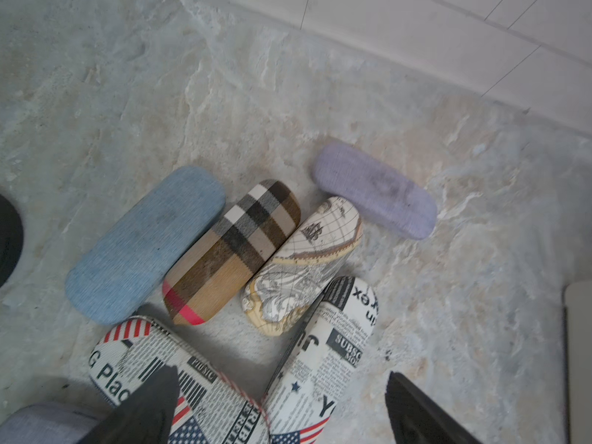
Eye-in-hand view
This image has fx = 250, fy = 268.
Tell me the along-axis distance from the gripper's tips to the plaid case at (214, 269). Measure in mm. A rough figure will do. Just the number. 123
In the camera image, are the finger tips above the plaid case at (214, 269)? no
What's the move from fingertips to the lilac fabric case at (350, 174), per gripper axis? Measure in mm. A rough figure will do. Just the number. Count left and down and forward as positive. -75, -16, +217
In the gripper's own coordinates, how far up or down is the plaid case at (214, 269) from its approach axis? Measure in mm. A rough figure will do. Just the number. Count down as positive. +40
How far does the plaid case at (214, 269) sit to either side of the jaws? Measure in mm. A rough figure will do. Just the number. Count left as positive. +63
